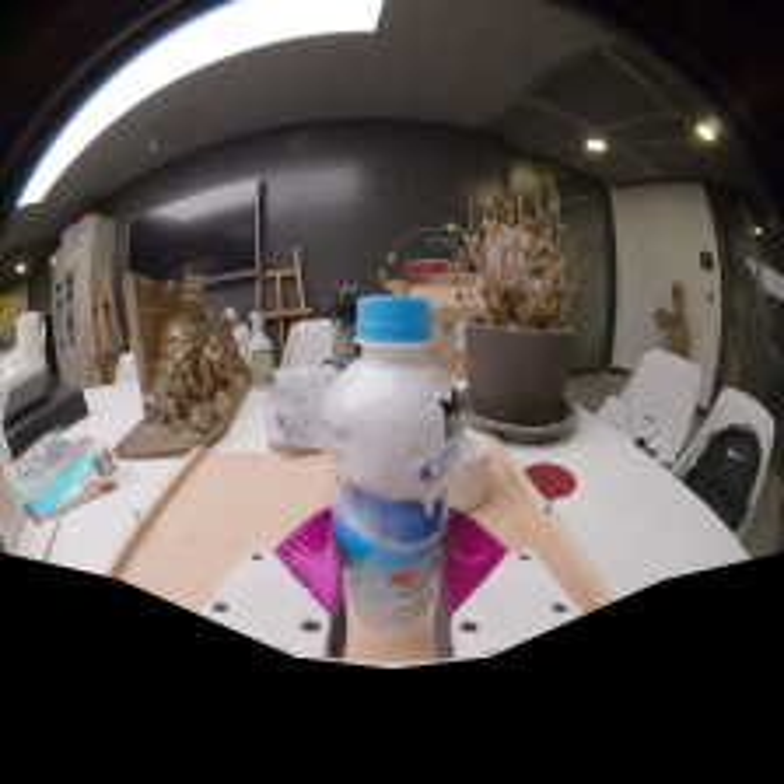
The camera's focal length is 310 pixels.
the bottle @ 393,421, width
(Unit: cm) 4.1
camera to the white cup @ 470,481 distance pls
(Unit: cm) 34.7
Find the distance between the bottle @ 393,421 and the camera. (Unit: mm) 92
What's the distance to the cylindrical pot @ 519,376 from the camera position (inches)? 19.7
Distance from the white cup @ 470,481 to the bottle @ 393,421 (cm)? 28.8
